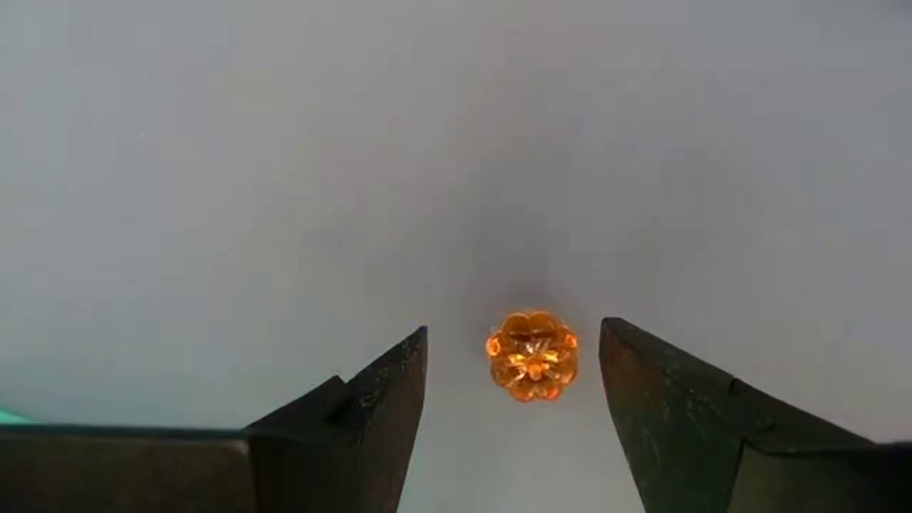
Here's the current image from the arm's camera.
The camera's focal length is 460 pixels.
Work out how far the orange pumpkin trinket is from the camera's viewpoint.
1) 11.6 centimetres
2) 20.7 centimetres
1)
How wide is the orange pumpkin trinket from the gripper's point of view?
1) 1.0 centimetres
2) 2.2 centimetres
2)
